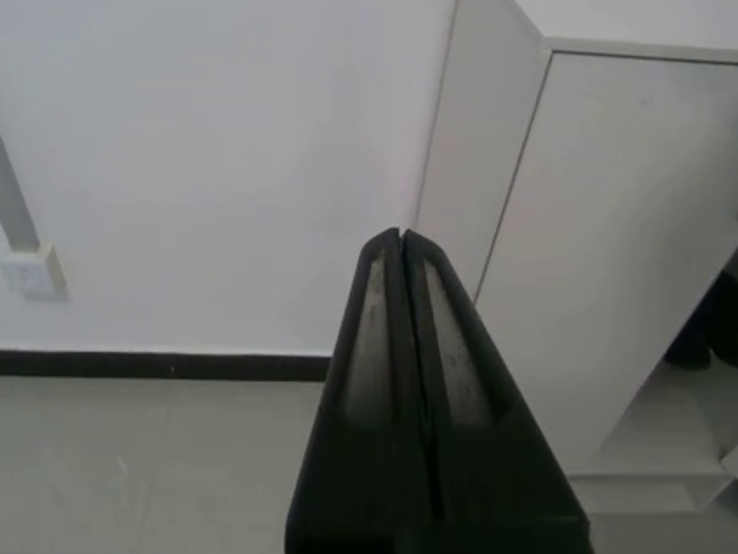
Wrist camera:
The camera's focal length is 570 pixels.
Distance, pixel <629, 286> to the cabinet at <636, 267>, in mm?

23 millimeters.

Could you estimate how far the cabinet at <636, 267> is from the camera, in mm?

492 millimeters.

Can you tell how far pixel <436, 135> is from the camera, in mm?

630 millimeters.

